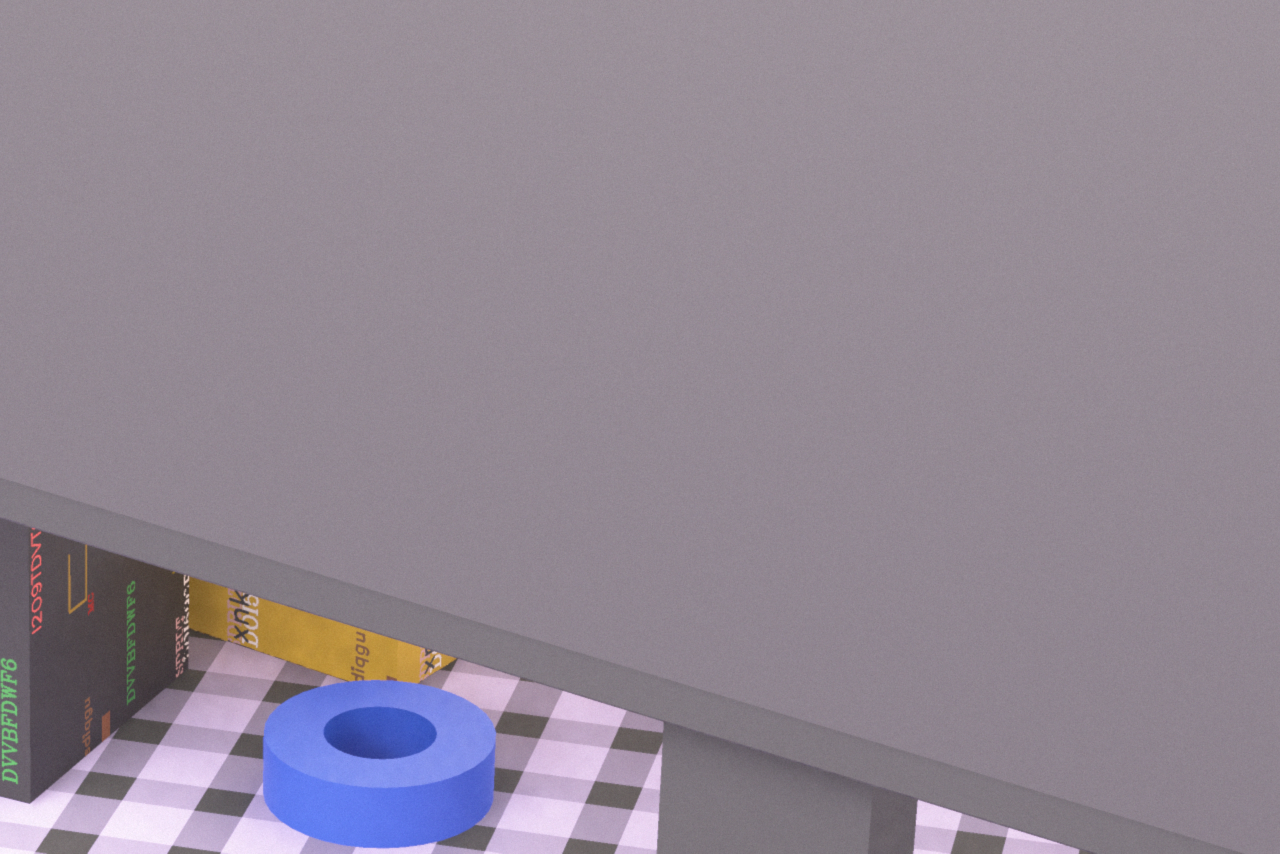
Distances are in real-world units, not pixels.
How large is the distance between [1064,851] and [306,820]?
0.696 feet

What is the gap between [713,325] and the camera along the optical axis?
0.992m

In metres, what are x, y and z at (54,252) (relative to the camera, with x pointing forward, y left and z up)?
(1.081, 0.141, 0.042)

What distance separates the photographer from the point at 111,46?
1052mm

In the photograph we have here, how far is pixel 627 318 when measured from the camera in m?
1.003

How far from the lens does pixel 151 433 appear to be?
108.5 cm

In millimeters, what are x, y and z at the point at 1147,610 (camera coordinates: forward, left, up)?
(959, -108, -39)

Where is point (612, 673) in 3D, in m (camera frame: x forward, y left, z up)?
(1.038, 0.006, -0.057)

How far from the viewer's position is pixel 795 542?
39.35 inches

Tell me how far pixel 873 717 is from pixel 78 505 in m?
0.220

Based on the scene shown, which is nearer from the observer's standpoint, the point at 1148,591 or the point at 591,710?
the point at 1148,591

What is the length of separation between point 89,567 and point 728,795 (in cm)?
28.2

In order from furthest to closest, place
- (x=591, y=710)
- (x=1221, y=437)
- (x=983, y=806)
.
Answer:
1. (x=591, y=710)
2. (x=983, y=806)
3. (x=1221, y=437)

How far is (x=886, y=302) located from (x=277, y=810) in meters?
0.353

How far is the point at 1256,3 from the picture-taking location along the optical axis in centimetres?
89.9

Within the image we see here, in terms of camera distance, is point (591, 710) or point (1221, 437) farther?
point (591, 710)

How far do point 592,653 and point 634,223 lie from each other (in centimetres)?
10.8

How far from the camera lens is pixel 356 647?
1327mm

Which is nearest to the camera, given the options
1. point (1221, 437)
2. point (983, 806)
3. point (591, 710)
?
point (1221, 437)

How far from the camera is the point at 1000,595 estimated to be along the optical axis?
0.977 meters

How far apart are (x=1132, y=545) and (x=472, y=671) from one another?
1.383 feet

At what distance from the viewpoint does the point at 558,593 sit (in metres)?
1.038
